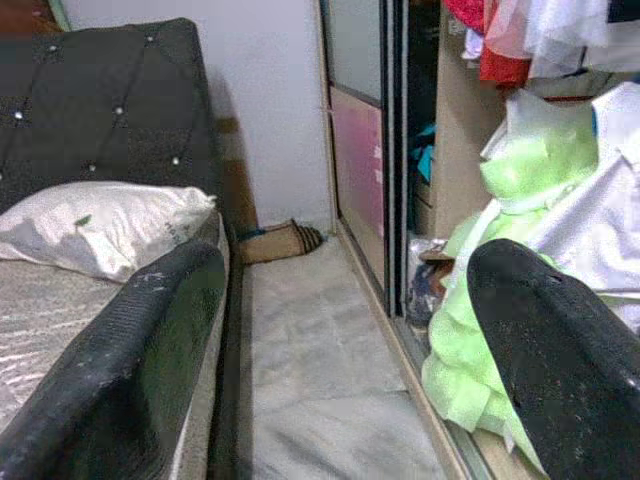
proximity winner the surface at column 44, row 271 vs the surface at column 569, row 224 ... surface at column 569, row 224
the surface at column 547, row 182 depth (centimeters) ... 65.9
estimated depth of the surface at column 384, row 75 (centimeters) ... 92.5
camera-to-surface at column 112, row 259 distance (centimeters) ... 94.2
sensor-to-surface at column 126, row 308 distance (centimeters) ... 6.7
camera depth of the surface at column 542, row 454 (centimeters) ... 7.4
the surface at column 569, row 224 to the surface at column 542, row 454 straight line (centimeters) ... 54.8
